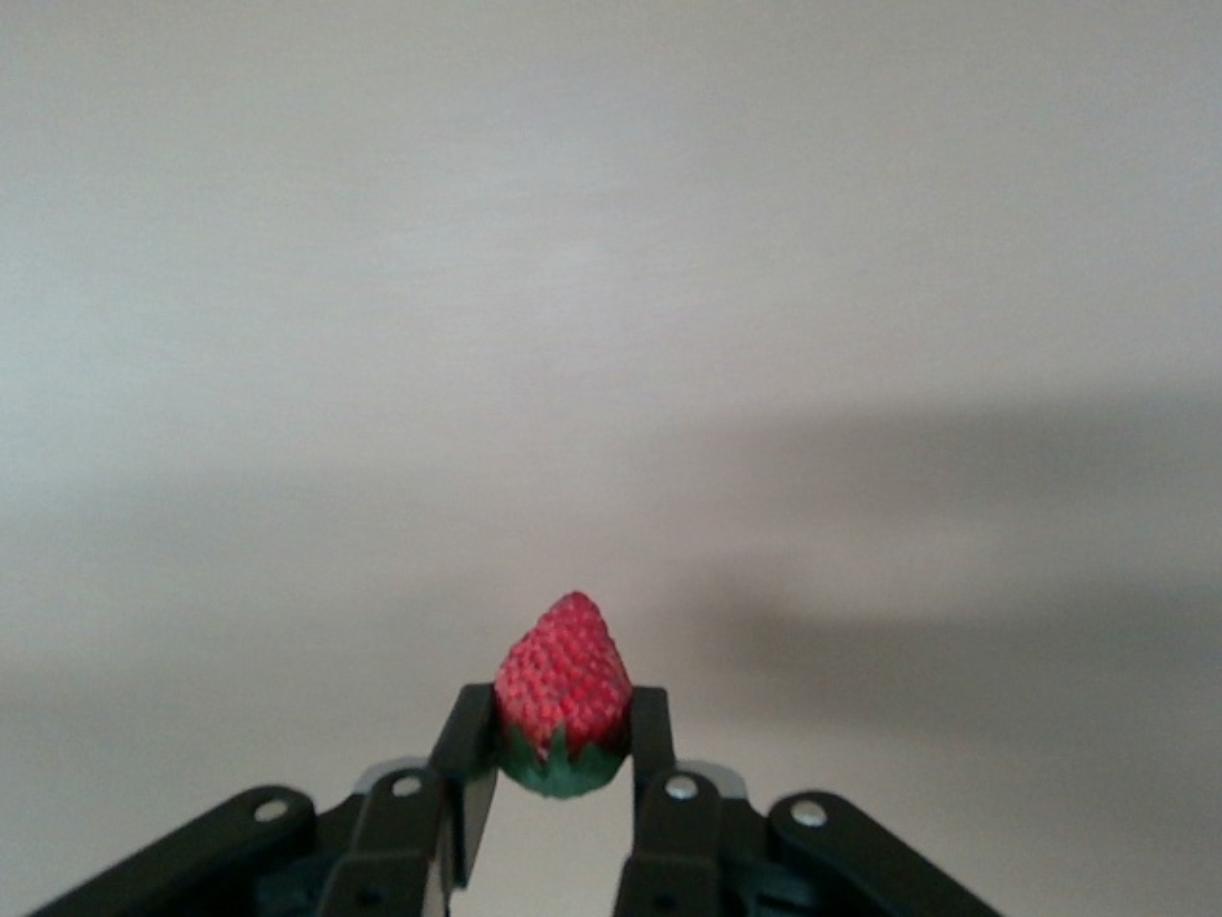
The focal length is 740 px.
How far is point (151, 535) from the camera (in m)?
0.286
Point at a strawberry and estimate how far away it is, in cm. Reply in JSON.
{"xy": [562, 686], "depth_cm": 14.4}
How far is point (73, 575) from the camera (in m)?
0.298
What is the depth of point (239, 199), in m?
0.254
